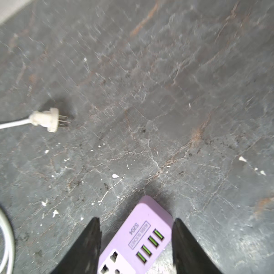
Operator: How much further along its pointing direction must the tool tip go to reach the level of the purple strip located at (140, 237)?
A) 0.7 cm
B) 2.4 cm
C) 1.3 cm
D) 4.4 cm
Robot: D) 4.4 cm
